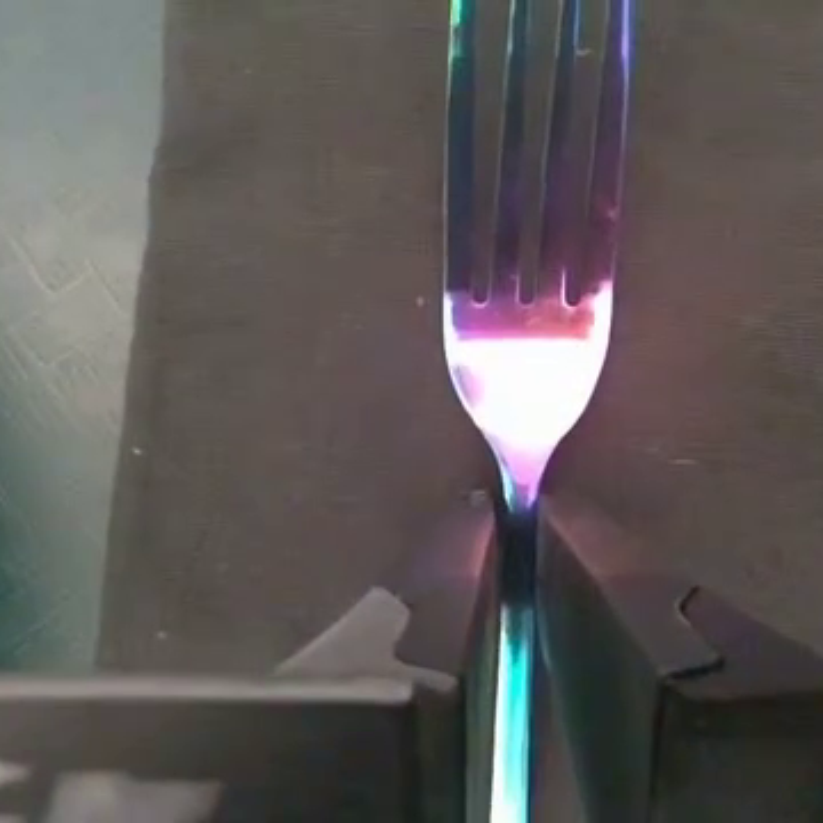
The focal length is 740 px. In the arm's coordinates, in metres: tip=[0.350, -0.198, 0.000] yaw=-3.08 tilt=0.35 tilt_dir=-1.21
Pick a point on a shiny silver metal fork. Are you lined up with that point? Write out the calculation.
Shiny silver metal fork: pixel (529, 371)
Where the gripper would land: (518, 536)
Gap right in the image ≈ 0.001 m
Gap up in the image ≈ 0.024 m
Image right, in the arm's axes = (cos(yaw), sin(yaw)) = (cos(-3.08), sin(-3.08)) = (-0.998, -0.062)
Image up, in the arm's axes = (-sin(yaw), cos(yaw)) = (0.062, -0.998)
Move = gap right × image right + gap up × image up = 0.001 × (-0.998, -0.062) + 0.024 × (0.062, -0.998) = (0.000, -0.024) m
New position = tip + move = (0.350, -0.198) + (0.000, -0.024) = (0.350, -0.222) m
Distance to move = √(0.000² + (-0.024)²) = 0.024 m
Lined up (within 0.02 m)? 0.024 ≥ 0.02, so no
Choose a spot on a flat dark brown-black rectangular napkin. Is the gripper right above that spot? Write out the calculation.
Flat dark brown-black rectangular napkin: pixel (748, 344)
Where the gripper would land: (518, 536)
Gap right in the image ≈ 0.032 m
Gap up in the image ≈ 0.027 m
Image right, in the arm's axes = (cos(yaw), sin(yaw)) = (cos(-3.08), sin(-3.08)) = (-0.998, -0.062)
Image up, in the arm's axes = (-sin(yaw), cos(yaw)) = (0.062, -0.998)
Move = gap right × image right + gap up × image up = 0.032 × (-0.998, -0.062) + 0.027 × (0.062, -0.998) = (-0.030, -0.029) m
New position = tip + move = (0.350, -0.198) + (-0.030, -0.029) = (0.320, -0.227) m
Distance to move = √((-0.030)² + (-0.029)²) = 0.042 m
Lined up (within 0.02 m)? 0.042 ≥ 0.02, so no
